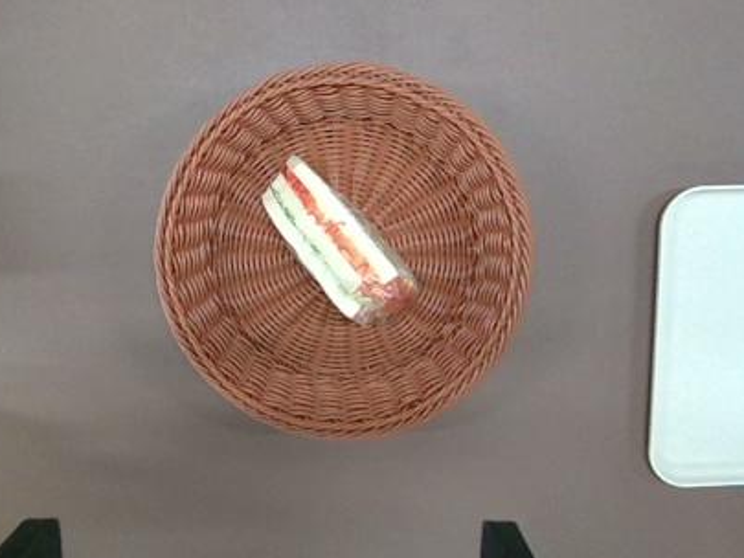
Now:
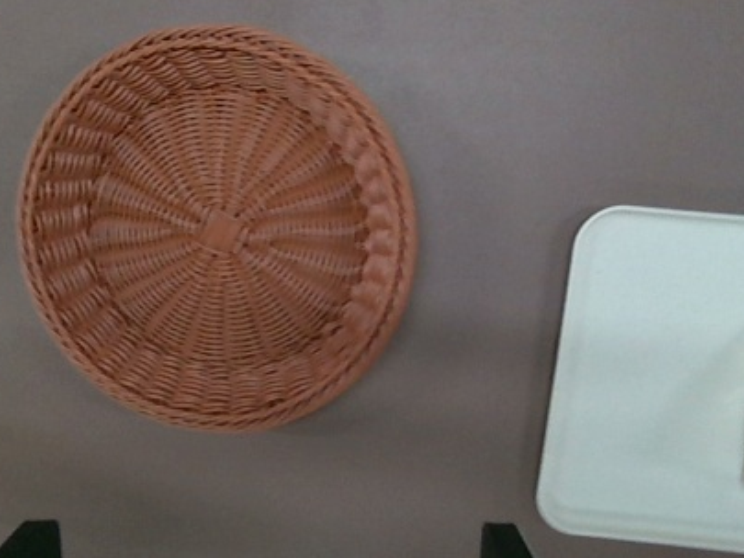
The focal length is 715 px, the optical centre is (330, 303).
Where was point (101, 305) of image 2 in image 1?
[233, 334]
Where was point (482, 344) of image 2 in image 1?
[585, 325]
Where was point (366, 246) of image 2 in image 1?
[476, 250]
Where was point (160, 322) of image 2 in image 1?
[289, 343]
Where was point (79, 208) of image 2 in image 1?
[204, 246]
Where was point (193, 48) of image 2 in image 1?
[312, 87]
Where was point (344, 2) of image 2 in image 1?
[432, 30]
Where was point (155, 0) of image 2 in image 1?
[255, 46]
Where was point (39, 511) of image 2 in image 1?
[181, 540]
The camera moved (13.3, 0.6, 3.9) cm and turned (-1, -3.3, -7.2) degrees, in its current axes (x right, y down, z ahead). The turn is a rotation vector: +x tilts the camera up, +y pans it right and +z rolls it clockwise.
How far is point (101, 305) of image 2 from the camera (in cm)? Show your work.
Same point in image 1: (233, 334)
Lens distortion: small
Corrected for the turn = (233, 334) rotated by (1, 3.3, 7.2) degrees = (272, 312)
Disparity in x = 272 - 101 = 171 px
Pixels from centre = 272 - 330 = -58 px
Depth = (focal length * move right - pixels from centre * move ahead) / disparity = (715 * 13.3 - (-58) * 3.9) / 171 = (9509.5 - (-226.2)) / 171 = 9735.7 / 171 = 56.9 cm
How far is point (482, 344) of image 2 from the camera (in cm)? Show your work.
Same point in image 1: (585, 325)
Lens distortion: small
Corrected for the turn = (585, 325) rotated by (1, 3.3, 7.2) degrees = (628, 348)
Disparity in x = 628 - 482 = 146 px
Pixels from centre = 628 - 330 = 298 px
Depth = (focal length * move right - pixels from centre * move ahead) / disparity = (715 * 13.3 - 298 * 3.9) / 146 = (9509.5 - 1162.2) / 146 = 8347.3 / 146 = 57.2 cm
